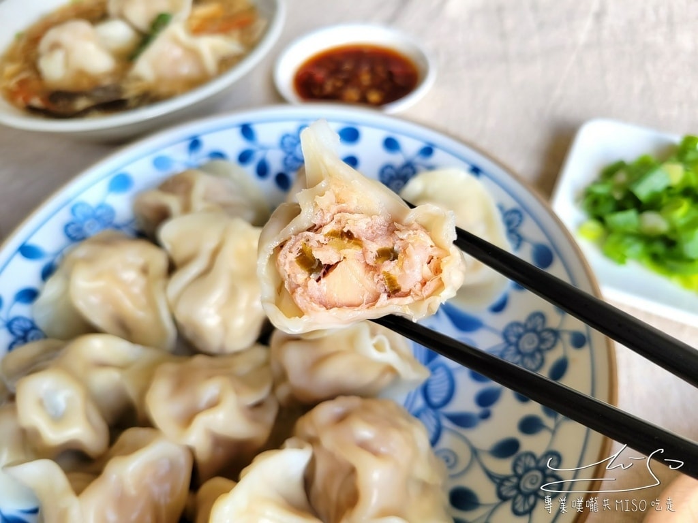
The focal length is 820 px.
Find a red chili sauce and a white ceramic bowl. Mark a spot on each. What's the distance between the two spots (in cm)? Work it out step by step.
Red chili sauce: pixel (356, 75), depth ≈ 45.9 cm
White ceramic bowl: pixel (349, 39), depth ≈ 48.0 cm
Offset across the image ≈ 2.6 cm
Depth offset = 48.0 - 45.9 = 2.1 cm
Total distance = √(offset across the image² + depth offset²) = √(2.6² + 2.1²) = 3.3 cm
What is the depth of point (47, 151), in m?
0.430
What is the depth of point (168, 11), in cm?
45.7
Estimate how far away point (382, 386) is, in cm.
34.4
